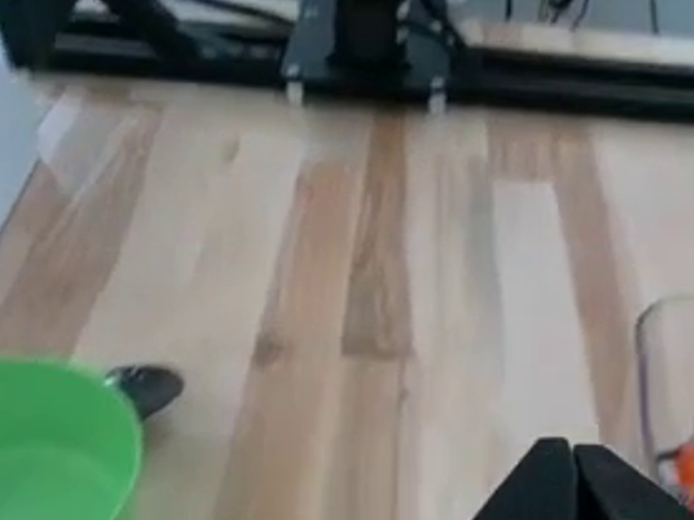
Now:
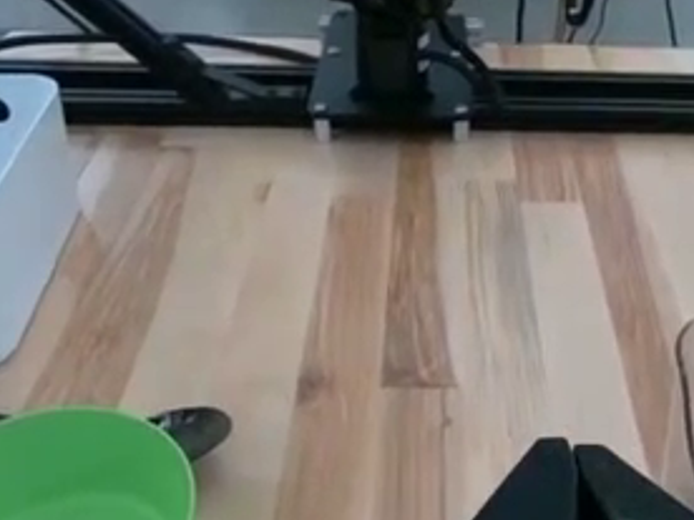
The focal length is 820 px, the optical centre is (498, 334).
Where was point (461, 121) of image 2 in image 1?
[437, 94]
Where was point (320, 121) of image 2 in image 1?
[293, 85]
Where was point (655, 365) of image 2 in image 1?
[614, 348]
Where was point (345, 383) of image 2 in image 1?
[304, 349]
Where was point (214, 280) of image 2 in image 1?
[175, 237]
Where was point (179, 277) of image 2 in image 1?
[139, 233]
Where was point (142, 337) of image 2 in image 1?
[96, 291]
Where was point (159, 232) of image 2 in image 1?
[120, 185]
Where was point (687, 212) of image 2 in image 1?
[657, 200]
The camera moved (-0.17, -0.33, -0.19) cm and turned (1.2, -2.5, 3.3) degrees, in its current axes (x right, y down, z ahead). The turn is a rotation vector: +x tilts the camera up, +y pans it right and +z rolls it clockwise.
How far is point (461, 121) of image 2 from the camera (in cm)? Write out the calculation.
Match in image 1: (437, 94)
Lens distortion: small
With the camera's turn undone = (437, 94) rotated by (-1.2, 2.5, -3.3) degrees = (460, 116)
Shift in y = 116 - 121 = -5 px, too small to triangulate
Estimated depth ~ 62.8 cm
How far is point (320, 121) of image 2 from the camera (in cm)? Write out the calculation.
Match in image 1: (293, 85)
Lens distortion: small
With the camera's turn undone = (293, 85) rotated by (-1.2, 2.5, -3.3) degrees = (318, 117)
Shift in y = 117 - 121 = -4 px, too small to triangulate
Estimated depth ~ 61.6 cm
